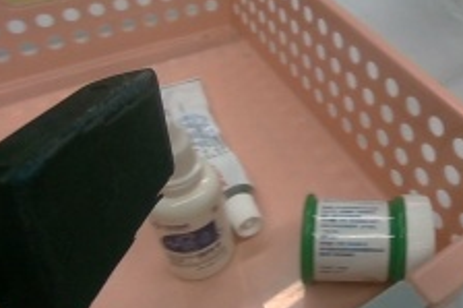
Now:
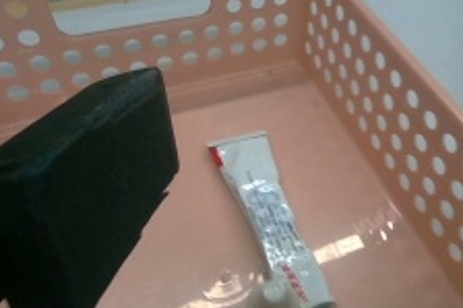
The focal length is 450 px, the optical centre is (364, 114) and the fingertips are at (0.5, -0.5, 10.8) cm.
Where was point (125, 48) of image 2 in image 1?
[65, 17]
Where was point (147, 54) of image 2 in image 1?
[88, 22]
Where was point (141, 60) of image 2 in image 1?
[83, 28]
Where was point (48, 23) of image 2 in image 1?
out of view
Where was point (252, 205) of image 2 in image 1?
[181, 126]
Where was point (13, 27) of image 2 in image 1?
out of view
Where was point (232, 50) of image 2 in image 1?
[167, 16]
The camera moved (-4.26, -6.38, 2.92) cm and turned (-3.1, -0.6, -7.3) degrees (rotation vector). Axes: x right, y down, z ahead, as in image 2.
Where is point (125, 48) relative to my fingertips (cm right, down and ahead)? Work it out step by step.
Same point in image 1: (65, 17)
Lens distortion: small
With the camera's turn undone = (65, 17) rotated by (3.1, 0.6, 7.3) degrees = (84, -45)
Disparity in y = -45 - 48 = -93 px
Pixels from centre = -45 - 114 = -159 px
Depth = (focal length * move down - pixels from centre * move ahead) / disparity = (450 * (-6.38) - (-159) * 2.92) / (-93) = (-2871 - (-464.28)) / (-93) = -2406.72 / (-93) = 25.9 cm
Right of the camera = (x - centre x) * depth / focal length = (125 - 364) * 25.9 / 450 = -13.8 cm
Down from the camera = (y - centre y) * depth / focal length = (48 - 114) * 25.9 / 450 = -3.8 cm
Offset = (right, down, depth) - fingertips = (-13.8, -3.8, 25.9) - (0.5, -0.5, 10.8) = (-14.3, -3.3, 15.1) cm
If I closed now, would that point be between the fingertips? no
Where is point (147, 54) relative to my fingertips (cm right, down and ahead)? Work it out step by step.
Same point in image 1: (88, 22)
Lens distortion: small
With the camera's turn undone = (88, 22) rotated by (3.1, 0.6, 7.3) degrees = (106, -37)
Disparity in y = -37 - 54 = -91 px
Pixels from centre = -37 - 114 = -151 px
Depth = (focal length * move down - pixels from centre * move ahead) / disparity = (450 * (-6.38) - (-151) * 2.92) / (-91) = (-2871 - (-440.92)) / (-91) = -2430.08 / (-91) = 26.7 cm
Right of the camera = (x - centre x) * depth / focal length = (147 - 364) * 26.7 / 450 = -12.9 cm
Down from the camera = (y - centre y) * depth / focal length = (54 - 114) * 26.7 / 450 = -3.6 cm
Offset = (right, down, depth) - fingertips = (-12.9, -3.6, 26.7) - (0.5, -0.5, 10.8) = (-13.4, -3.1, 15.9) cm
If I closed now, would that point be between the fingertips? no
